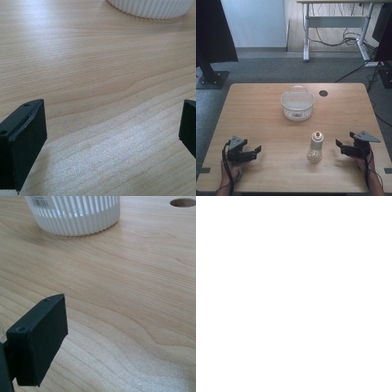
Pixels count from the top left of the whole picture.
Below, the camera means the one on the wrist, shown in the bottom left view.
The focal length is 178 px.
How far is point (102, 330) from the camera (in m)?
0.15
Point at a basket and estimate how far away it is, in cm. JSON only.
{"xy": [74, 214], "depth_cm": 24.2}
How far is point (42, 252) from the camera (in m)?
0.25
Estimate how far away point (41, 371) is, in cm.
6.9
